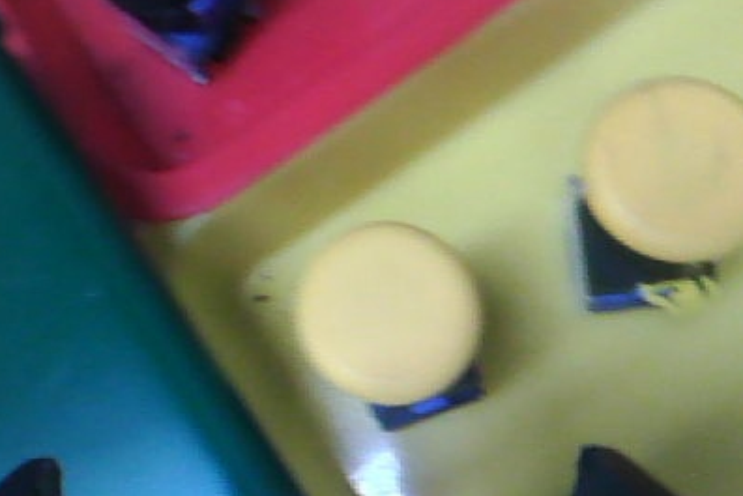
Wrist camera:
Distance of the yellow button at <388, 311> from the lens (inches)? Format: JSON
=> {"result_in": 7}
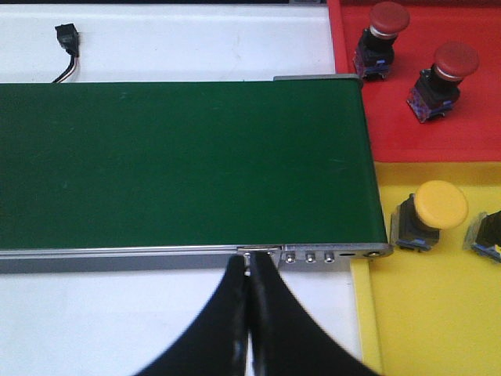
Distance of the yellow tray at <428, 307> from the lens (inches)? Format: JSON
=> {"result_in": 13}
